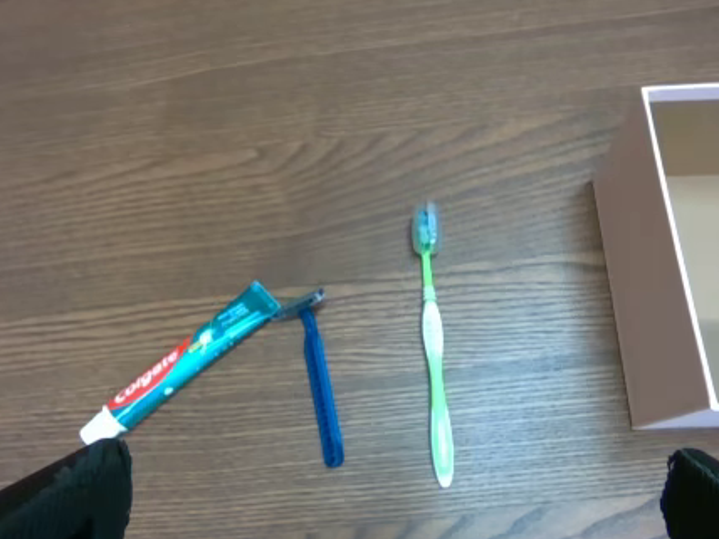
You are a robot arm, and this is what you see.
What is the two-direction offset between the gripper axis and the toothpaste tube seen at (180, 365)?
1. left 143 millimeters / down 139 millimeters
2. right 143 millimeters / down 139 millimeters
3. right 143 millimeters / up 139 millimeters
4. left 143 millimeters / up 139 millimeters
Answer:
1.
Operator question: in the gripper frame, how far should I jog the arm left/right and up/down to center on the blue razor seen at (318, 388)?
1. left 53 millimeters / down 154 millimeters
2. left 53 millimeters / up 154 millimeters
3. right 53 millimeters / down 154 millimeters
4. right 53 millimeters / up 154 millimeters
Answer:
1.
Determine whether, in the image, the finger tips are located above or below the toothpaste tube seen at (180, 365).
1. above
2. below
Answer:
2.
